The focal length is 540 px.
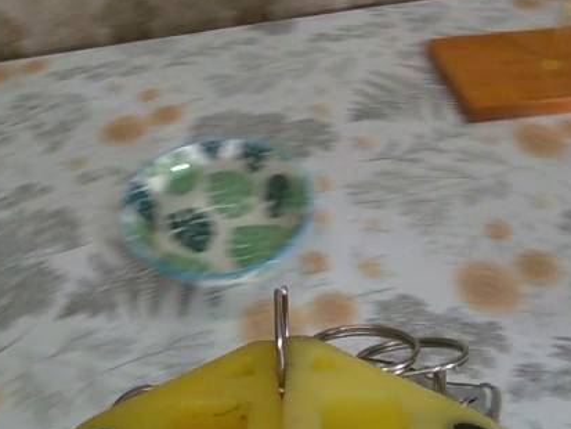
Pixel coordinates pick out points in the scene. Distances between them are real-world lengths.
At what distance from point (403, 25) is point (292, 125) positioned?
0.22 meters

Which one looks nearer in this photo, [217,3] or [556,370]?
[556,370]

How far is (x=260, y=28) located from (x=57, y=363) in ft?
1.38

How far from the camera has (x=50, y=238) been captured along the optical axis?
1.306ft

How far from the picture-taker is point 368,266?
380mm

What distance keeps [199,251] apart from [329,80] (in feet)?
0.80

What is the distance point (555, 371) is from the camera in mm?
328

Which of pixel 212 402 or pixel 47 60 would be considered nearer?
pixel 212 402

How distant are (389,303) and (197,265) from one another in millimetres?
130

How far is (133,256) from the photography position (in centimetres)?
38.7

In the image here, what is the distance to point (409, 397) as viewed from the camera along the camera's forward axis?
0.237 ft

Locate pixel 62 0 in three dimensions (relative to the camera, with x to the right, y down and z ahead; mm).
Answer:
(-236, -226, 547)

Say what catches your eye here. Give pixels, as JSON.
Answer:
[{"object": "keyring", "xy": [279, 321]}]

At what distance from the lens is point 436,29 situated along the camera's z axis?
0.59 meters

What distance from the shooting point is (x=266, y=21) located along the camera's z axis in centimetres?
62.7

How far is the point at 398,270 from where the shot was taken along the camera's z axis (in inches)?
14.86

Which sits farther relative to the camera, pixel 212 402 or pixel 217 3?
pixel 217 3

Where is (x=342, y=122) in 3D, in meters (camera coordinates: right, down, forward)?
(0.051, -0.084, 0.487)
